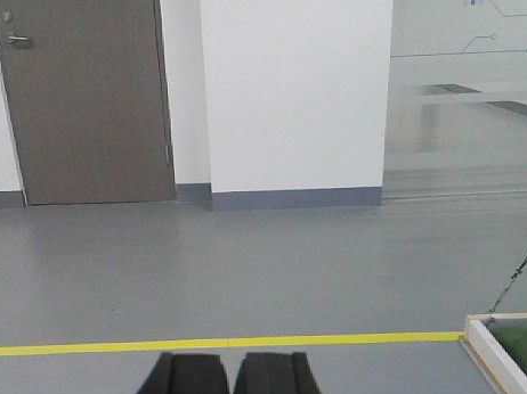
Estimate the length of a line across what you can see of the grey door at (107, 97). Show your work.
Actual span ≈ 88.9 cm
Edge pixels: (8, 106), (165, 92)
Apparent span = sqrt((165 - 8)^2 + (106 - 92)^2) = 158 px
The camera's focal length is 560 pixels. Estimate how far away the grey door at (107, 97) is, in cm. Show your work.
Distance = focal length * actual span / apparent span = 560 * 88.9 / 158 = 315.1 cm
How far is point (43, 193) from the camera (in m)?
3.394
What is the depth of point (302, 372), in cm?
12.0
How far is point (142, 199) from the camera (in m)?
3.408
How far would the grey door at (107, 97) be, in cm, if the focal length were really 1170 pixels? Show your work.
Distance = focal length * actual span / apparent span = 1170 * 88.9 / 158 = 658.3 cm
